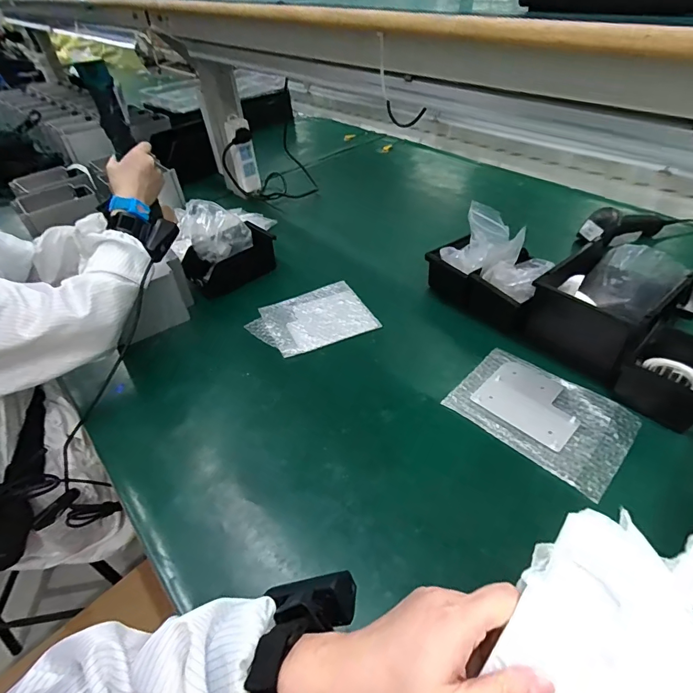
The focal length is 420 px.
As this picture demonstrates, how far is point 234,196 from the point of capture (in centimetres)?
116.8

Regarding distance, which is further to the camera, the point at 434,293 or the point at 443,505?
the point at 434,293

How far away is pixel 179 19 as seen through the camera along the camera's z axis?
77.9cm

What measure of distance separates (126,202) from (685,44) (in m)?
0.702

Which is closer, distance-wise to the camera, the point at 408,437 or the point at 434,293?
the point at 408,437

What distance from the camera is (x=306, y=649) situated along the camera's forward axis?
0.269 metres

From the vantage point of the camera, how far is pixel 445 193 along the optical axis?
114.6 centimetres

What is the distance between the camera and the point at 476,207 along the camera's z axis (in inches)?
29.42

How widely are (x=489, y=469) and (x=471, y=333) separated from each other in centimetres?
25.3

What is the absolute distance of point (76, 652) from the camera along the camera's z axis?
329 mm

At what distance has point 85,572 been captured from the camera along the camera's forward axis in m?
1.129

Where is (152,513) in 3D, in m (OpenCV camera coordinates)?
(-0.237, 0.205, 0.515)

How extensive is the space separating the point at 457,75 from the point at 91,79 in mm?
538

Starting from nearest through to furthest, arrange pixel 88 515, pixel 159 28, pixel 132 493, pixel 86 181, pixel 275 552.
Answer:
pixel 275 552 < pixel 132 493 < pixel 88 515 < pixel 159 28 < pixel 86 181

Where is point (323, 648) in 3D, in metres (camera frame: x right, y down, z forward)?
(-0.015, 0.190, 0.264)

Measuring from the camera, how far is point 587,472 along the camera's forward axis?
0.518m

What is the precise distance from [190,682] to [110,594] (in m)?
0.706

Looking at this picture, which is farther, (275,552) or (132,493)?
(132,493)

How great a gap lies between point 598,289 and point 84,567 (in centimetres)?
137.6

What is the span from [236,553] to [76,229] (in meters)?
0.695

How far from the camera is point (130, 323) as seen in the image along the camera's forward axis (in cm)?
64.0

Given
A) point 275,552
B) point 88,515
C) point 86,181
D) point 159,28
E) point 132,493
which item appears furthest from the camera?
point 86,181

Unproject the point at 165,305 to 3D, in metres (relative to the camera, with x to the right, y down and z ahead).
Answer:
(-0.305, -0.070, 0.709)
